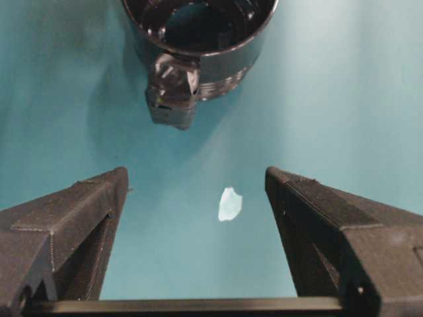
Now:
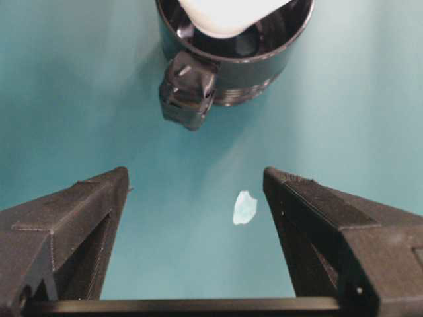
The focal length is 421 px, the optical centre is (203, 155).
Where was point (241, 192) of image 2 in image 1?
[226, 189]
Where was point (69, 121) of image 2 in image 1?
[51, 122]
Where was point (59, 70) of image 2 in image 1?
[41, 72]
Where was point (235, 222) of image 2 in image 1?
[221, 219]
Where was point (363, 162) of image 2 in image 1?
[347, 155]
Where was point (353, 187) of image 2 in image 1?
[338, 181]
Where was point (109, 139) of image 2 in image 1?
[92, 139]
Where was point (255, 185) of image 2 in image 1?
[240, 182]
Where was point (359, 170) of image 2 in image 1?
[344, 163]
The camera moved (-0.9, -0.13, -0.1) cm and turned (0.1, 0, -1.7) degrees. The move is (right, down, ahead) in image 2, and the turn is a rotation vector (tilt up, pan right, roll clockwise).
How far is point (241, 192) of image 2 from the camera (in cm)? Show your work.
Match in image 1: (226, 189)
Lens distortion: small
With the camera's turn undone = (226, 189) rotated by (-0.1, 0, 1.7) degrees = (225, 190)
Parallax in x = 225 − 241 = -16 px
Pixels from centre = 225 − 203 = 22 px
Depth = (focal length × move right − pixels from centre × move ahead) ÷ parallax = (421 × (-0.9) − 22 × (-0.1)) ÷ (-16) = (-378.9 − (-2.2)) ÷ (-16) = -376.7 ÷ (-16) = 23.5 cm
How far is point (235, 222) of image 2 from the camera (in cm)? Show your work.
Match in image 1: (221, 219)
Lens distortion: small
With the camera's turn undone = (221, 219) rotated by (-0.1, 0, 1.7) degrees = (219, 220)
Parallax in x = 219 − 235 = -16 px
Pixels from centre = 219 − 203 = 16 px
Depth = (focal length × move right − pixels from centre × move ahead) ÷ parallax = (421 × (-0.9) − 16 × (-0.1)) ÷ (-16) = (-378.9 − (-1.6)) ÷ (-16) = -377.3 ÷ (-16) = 23.6 cm
